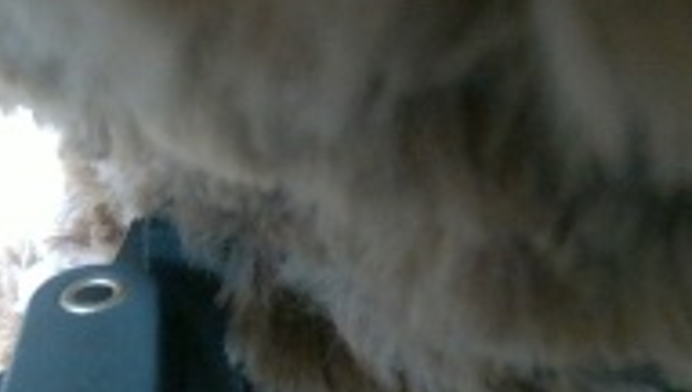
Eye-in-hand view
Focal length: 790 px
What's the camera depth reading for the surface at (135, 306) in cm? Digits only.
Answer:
7.3
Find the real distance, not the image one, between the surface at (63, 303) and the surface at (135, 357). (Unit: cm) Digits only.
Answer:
1.1
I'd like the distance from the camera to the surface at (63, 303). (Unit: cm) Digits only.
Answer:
7.4
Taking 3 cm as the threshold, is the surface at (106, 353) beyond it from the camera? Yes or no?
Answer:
yes
